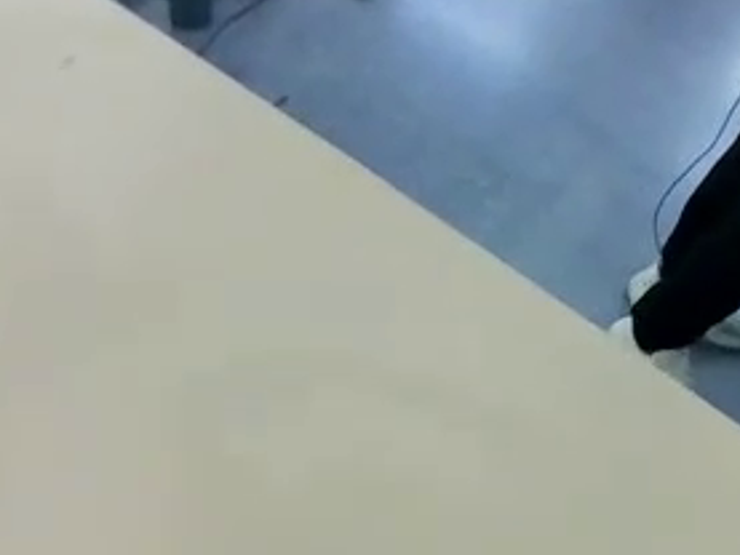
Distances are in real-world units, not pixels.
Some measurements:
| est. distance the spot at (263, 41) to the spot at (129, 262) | 1.63 m |
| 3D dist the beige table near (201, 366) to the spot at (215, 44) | 1.71 m |
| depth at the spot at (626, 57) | 2.53 m |
